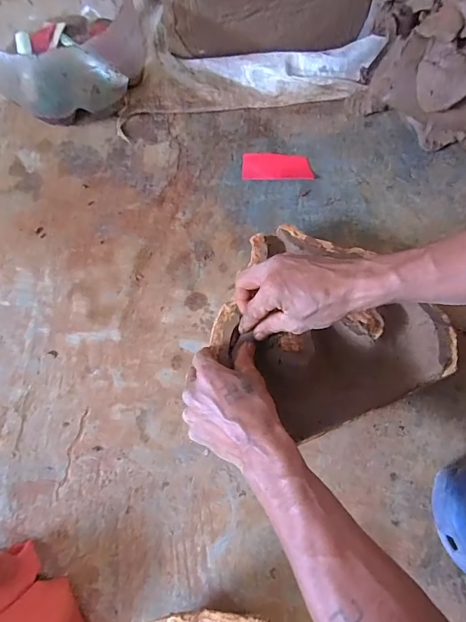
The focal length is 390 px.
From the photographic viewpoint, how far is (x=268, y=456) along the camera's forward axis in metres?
0.343

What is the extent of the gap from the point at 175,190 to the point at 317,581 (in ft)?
1.758

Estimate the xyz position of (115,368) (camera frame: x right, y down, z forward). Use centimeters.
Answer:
(-15.1, 7.8, 51.8)

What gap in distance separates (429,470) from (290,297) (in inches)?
11.13

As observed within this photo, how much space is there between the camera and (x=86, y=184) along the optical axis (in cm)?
62.9

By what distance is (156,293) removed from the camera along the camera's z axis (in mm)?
559

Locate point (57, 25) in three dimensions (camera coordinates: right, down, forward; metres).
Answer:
(-0.287, -0.469, 0.693)

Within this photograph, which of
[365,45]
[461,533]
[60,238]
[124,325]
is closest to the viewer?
[461,533]

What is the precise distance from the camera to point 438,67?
514mm

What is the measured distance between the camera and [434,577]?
0.410 metres

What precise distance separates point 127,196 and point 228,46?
0.325 meters

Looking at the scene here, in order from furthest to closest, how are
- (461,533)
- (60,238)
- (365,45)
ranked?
(365,45), (60,238), (461,533)

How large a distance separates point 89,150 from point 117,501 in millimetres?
526

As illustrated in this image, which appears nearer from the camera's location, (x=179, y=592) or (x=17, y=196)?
(x=179, y=592)

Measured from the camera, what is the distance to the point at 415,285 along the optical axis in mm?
353

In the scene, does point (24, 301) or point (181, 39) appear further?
point (181, 39)

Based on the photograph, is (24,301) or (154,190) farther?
(154,190)

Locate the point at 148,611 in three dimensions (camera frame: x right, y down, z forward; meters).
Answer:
(-0.090, 0.328, 0.414)

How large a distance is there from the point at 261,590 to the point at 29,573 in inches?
9.78

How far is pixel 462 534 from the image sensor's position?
0.391 m

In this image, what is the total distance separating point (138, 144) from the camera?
65.6 centimetres

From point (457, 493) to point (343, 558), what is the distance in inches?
8.07

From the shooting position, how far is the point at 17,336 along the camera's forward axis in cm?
53.9
